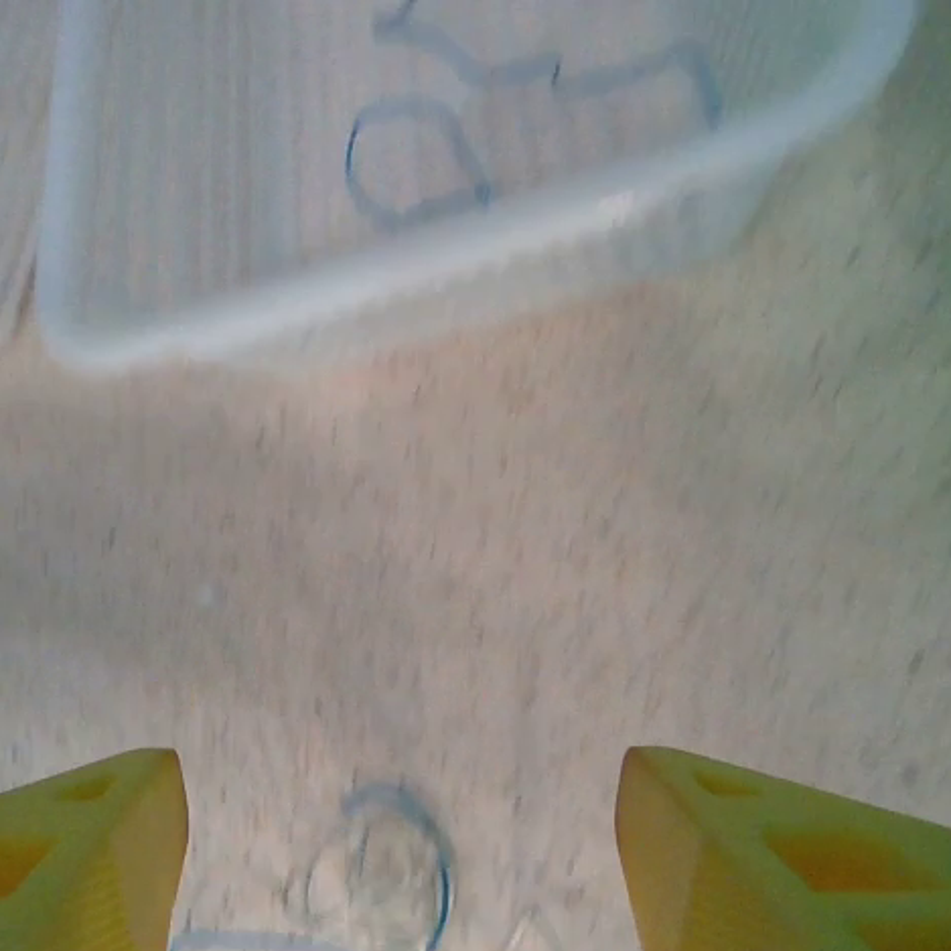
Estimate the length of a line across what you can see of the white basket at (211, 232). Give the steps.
Actual size ≈ 24.1 cm
Opposite edges: (47, 185), (767, 185)
Size in pixels = 767 - 47 = 720 px
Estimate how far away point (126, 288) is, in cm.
28.8
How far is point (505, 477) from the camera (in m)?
0.29
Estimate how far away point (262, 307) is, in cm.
22.7
